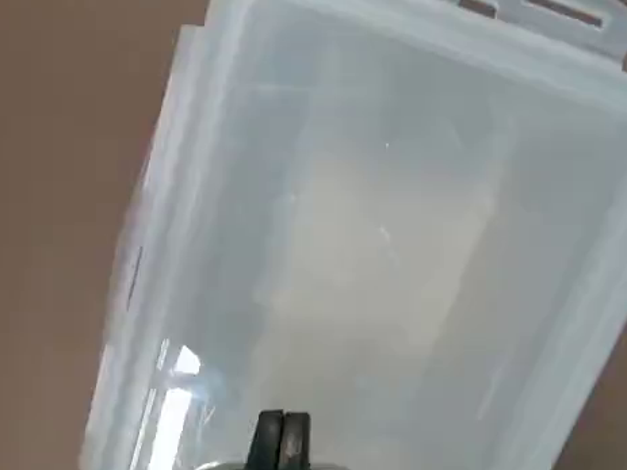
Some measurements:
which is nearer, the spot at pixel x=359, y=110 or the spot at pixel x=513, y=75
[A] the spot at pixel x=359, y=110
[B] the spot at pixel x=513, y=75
[B] the spot at pixel x=513, y=75
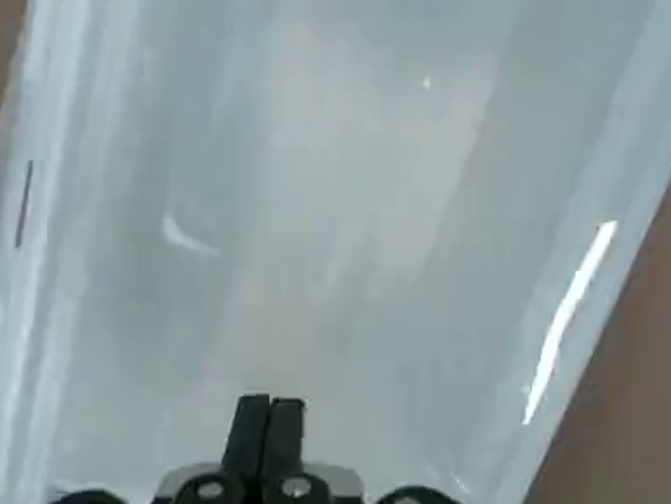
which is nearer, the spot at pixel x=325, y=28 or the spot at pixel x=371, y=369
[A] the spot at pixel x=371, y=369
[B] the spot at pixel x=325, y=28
[B] the spot at pixel x=325, y=28
